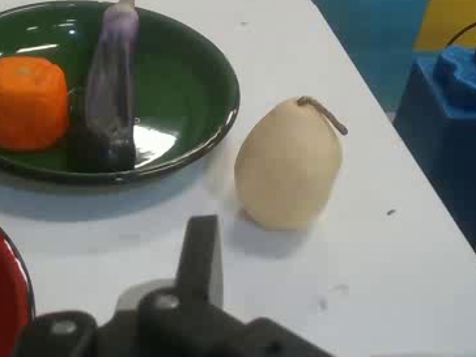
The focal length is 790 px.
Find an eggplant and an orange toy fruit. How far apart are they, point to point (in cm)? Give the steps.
Eggplant: at (101, 137), depth ≈ 53.7 cm
Orange toy fruit: at (25, 115), depth ≈ 55.1 cm
Offset across the image ≈ 5.7 cm
Depth offset = 55.1 − 53.7 = 1.4 cm
Straight-line distance = √(offset across the image² + depth offset²) = √(5.7² + 1.4²) = 5.9 cm
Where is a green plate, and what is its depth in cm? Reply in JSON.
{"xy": [185, 79], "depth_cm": 65.3}
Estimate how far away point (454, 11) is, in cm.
151.2
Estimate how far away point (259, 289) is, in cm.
50.3
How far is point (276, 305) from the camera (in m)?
0.495
